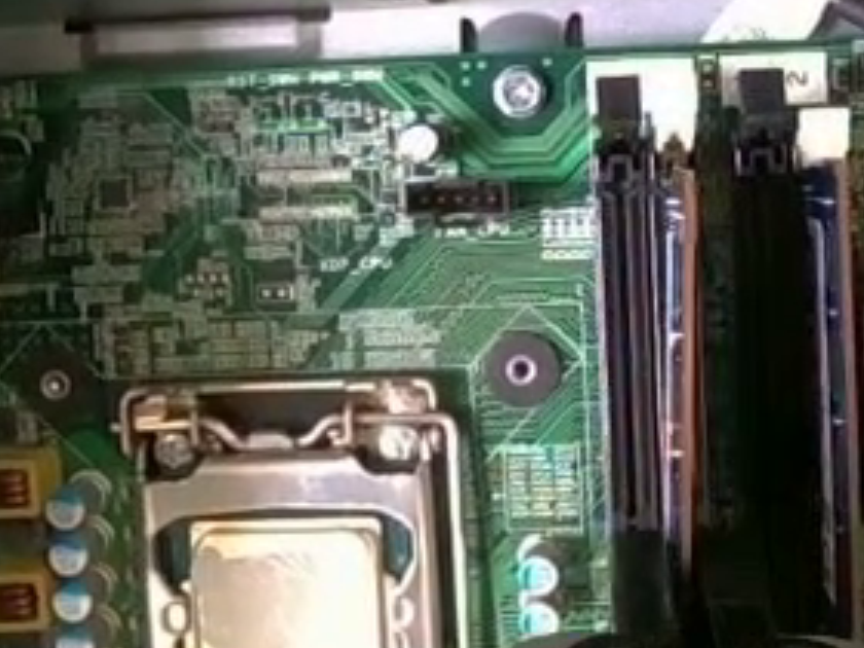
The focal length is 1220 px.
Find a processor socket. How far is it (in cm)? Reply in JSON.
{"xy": [300, 498], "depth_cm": 19.0}
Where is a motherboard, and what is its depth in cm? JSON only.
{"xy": [63, 418], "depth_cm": 19.4}
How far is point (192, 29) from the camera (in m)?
0.195
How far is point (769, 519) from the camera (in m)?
0.173
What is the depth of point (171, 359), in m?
0.194
